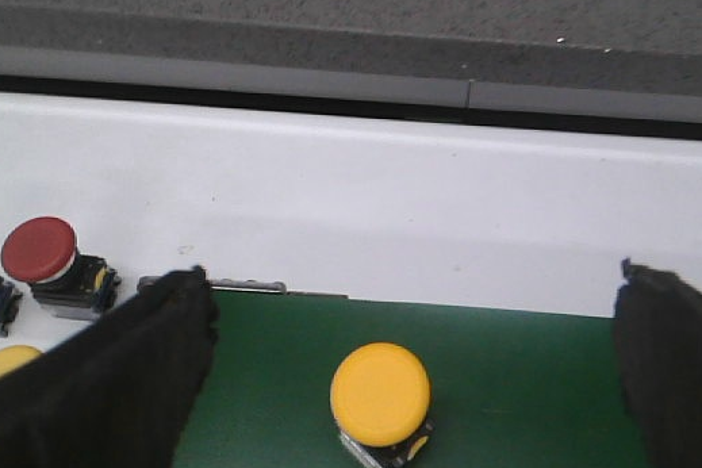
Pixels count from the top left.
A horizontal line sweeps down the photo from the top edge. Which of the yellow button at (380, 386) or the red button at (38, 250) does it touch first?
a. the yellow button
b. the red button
b. the red button
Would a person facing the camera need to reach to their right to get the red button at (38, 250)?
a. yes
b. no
a. yes
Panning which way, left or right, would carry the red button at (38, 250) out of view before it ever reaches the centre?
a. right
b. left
a. right
